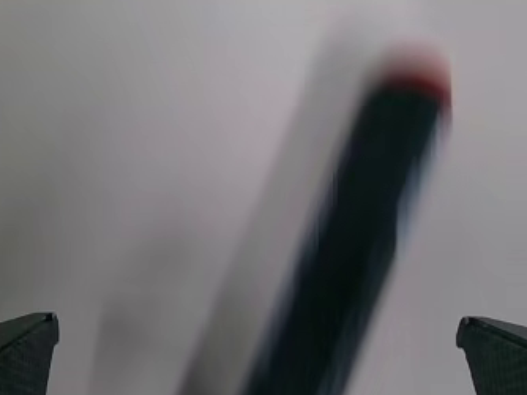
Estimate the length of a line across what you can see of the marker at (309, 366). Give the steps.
True span ~ 1.8 cm
Endpoints: (260, 348), (346, 381)
Span in the image = sqrt((346 - 260)**2 + (381 - 348)**2) = 92 px
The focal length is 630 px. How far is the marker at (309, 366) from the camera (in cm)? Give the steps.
Depth = focal length * true span / span in the image = 630 * 1.8 / 92 = 12.3 cm
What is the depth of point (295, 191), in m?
0.14
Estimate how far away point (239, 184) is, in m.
0.14
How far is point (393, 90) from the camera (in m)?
0.14
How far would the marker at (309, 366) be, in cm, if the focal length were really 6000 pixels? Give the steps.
Depth = focal length * true span / span in the image = 6000 * 1.8 / 92 = 117.4 cm
